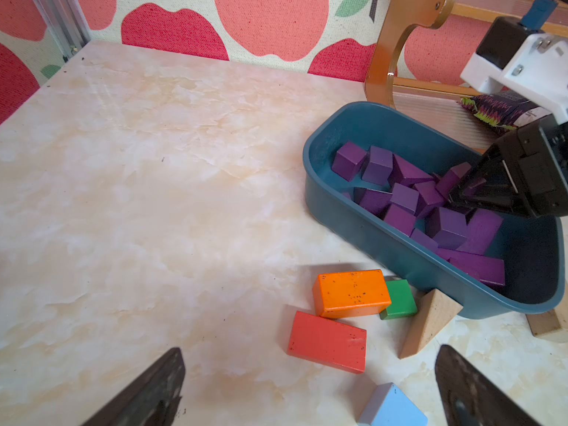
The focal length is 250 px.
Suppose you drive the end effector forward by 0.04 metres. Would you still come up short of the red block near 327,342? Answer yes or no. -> yes
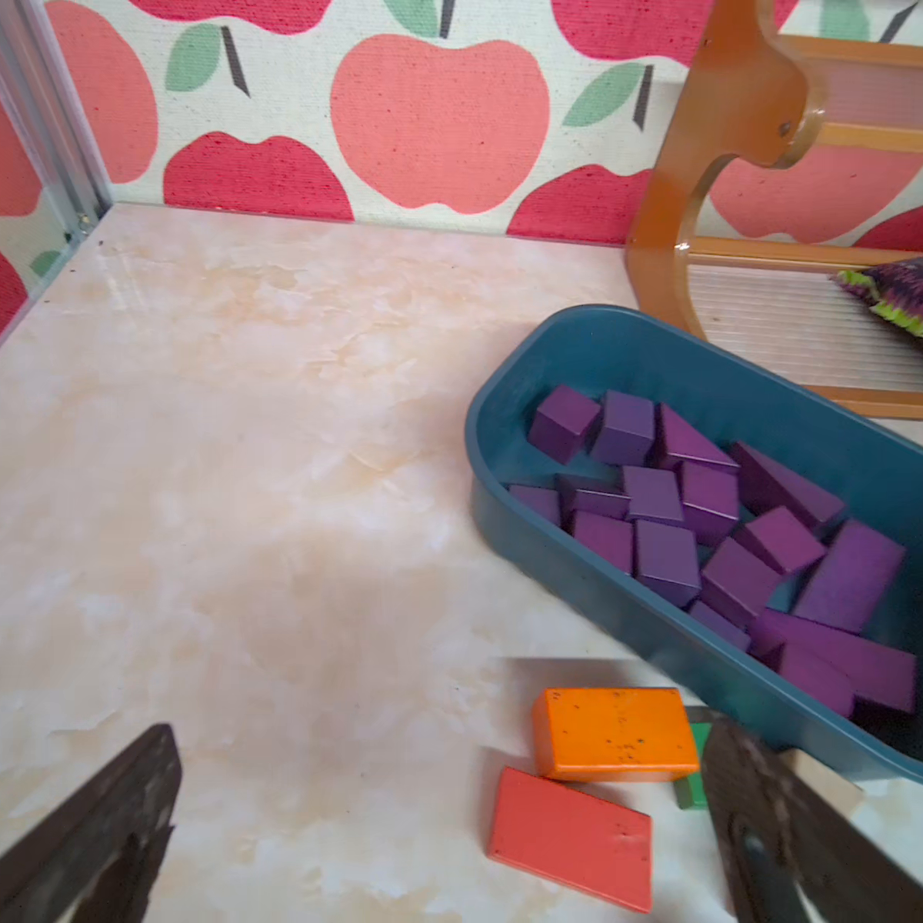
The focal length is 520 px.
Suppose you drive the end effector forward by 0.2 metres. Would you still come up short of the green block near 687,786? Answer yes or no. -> no
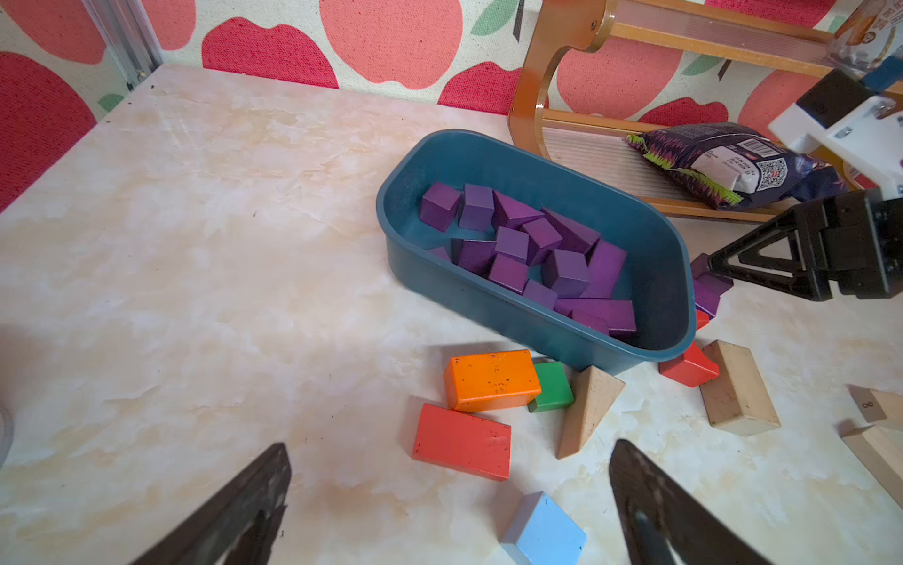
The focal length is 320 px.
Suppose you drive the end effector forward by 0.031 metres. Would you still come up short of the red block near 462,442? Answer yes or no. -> yes
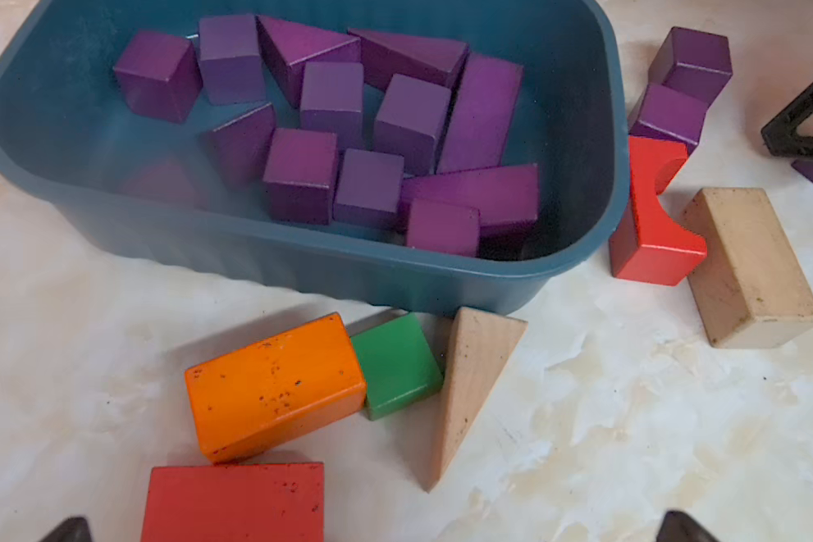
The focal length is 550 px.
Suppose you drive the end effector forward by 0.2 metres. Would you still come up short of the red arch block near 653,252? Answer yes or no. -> no
